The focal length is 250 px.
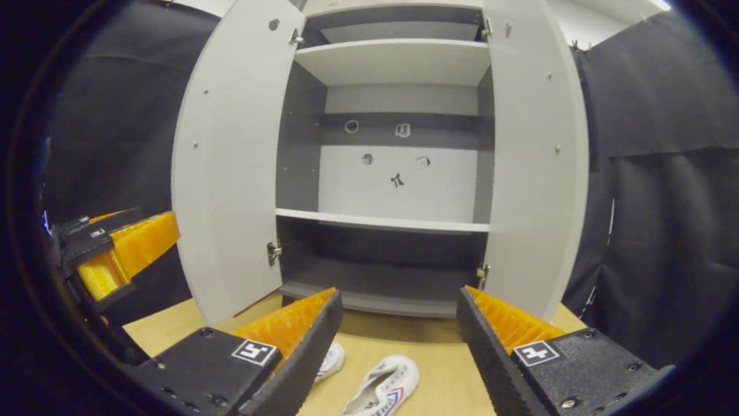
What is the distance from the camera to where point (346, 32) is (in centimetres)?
55.6

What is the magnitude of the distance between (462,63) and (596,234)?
40.11 inches

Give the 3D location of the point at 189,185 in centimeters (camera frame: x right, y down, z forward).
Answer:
(-28.3, -3.6, 29.7)

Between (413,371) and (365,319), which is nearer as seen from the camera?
(413,371)

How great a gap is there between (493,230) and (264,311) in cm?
62.0

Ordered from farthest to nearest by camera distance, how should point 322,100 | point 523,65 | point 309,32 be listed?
point 322,100 > point 309,32 > point 523,65

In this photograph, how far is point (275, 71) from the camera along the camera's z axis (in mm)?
433

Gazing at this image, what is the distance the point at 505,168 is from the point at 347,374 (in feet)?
1.701

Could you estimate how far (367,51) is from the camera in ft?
1.546

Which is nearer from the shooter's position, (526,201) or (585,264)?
(526,201)

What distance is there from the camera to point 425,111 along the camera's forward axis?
661 mm

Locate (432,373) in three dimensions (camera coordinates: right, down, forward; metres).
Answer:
(0.112, 0.384, 0.369)

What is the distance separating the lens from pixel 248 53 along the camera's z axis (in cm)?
33.1

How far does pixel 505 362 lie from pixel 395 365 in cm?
39.5

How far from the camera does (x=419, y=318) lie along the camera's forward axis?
0.577m

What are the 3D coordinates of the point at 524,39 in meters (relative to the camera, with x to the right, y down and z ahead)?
(0.203, -0.262, 0.198)

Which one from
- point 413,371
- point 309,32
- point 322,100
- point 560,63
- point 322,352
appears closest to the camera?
point 322,352

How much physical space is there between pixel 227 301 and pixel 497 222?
51.6 cm

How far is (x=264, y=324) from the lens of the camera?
0.327ft

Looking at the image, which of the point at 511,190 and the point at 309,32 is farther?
the point at 309,32

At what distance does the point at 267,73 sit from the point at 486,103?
51.7 centimetres

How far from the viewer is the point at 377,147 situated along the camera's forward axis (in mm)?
715

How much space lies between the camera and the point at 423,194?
2.299 feet
